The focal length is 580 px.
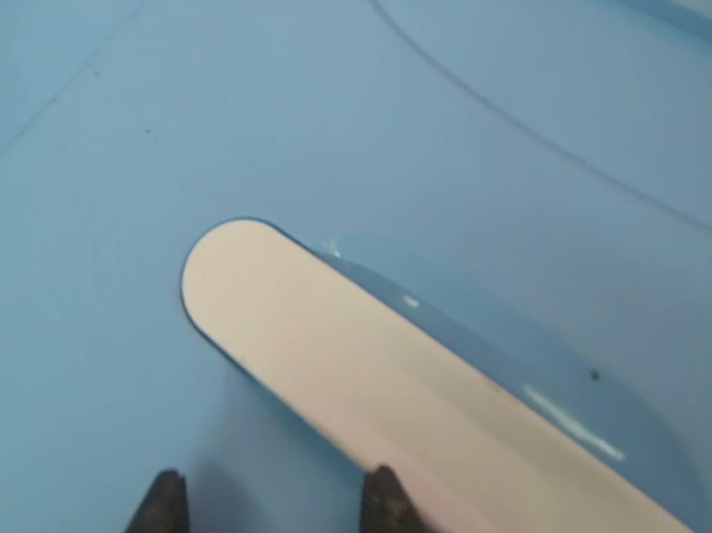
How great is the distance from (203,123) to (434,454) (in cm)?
7.6

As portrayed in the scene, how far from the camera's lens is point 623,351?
0.112 metres

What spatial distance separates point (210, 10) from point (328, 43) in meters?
0.031

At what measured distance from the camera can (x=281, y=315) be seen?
0.110 metres

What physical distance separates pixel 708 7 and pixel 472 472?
104mm

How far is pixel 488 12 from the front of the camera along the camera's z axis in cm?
13.3

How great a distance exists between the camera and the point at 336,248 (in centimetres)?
11.5

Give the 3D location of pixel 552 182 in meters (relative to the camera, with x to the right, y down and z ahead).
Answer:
(0.038, -0.017, 0.122)

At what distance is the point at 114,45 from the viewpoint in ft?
0.421

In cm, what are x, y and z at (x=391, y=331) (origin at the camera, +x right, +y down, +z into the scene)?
(0.5, 1.0, 10.9)

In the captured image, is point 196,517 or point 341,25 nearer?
point 196,517

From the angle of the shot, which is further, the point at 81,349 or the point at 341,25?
the point at 341,25

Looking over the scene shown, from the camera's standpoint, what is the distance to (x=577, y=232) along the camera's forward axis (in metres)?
0.119

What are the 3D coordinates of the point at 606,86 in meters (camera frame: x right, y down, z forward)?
(0.052, -0.037, 0.129)

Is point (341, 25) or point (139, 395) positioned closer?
point (139, 395)

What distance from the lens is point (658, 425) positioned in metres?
0.109

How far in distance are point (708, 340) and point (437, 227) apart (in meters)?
0.048

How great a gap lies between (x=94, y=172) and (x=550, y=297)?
95 millimetres

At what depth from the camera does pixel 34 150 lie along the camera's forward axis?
0.119 metres

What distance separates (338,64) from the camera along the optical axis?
5.03 inches

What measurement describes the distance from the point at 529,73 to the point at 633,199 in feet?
0.105
